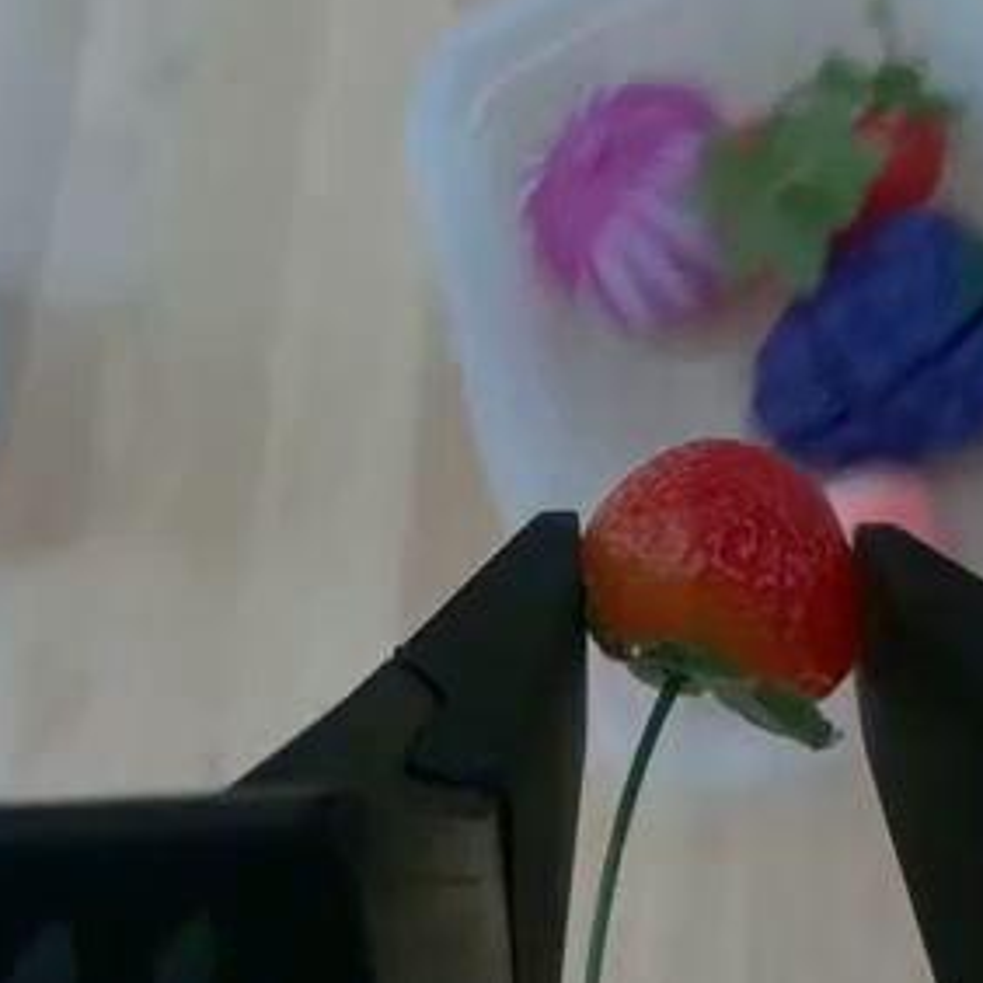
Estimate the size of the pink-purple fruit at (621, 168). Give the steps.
Real span ≈ 5.1 cm
Endpoints: (618, 318), (624, 85)
Span in pixels = √((624 − 618)² + (318 − 85)²) = 233 px
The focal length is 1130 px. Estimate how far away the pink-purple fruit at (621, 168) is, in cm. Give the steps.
Depth = focal length × real span ÷ span in pixels = 1130 × 5.1 ÷ 233 = 24.7 cm
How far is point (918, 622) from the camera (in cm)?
8.5
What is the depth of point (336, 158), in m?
0.32
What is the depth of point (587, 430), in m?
0.28
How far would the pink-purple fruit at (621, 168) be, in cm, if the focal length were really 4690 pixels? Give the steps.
Depth = focal length × real span ÷ span in pixels = 4690 × 5.1 ÷ 233 = 102.7 cm
